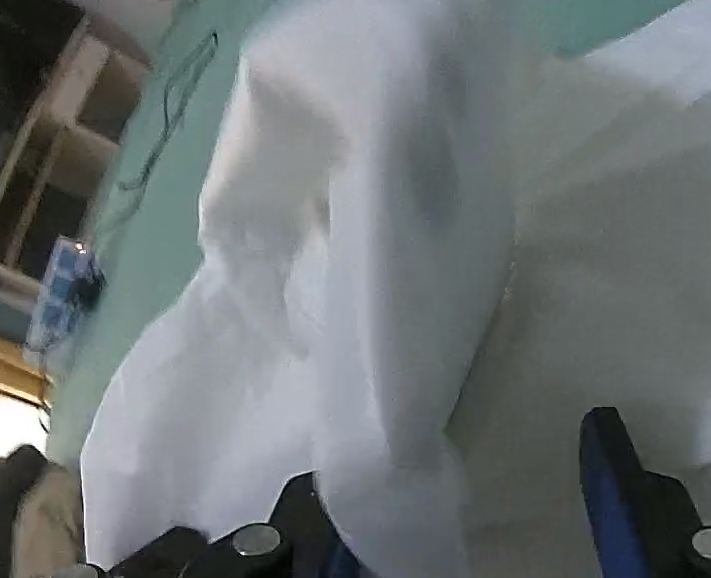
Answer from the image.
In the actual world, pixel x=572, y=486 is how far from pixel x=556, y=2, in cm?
15.9

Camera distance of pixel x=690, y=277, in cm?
11.5

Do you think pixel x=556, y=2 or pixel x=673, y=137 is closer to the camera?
pixel x=673, y=137

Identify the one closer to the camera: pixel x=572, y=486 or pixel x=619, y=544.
pixel x=619, y=544

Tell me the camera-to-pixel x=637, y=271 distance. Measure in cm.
12.6

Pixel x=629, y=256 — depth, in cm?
12.9

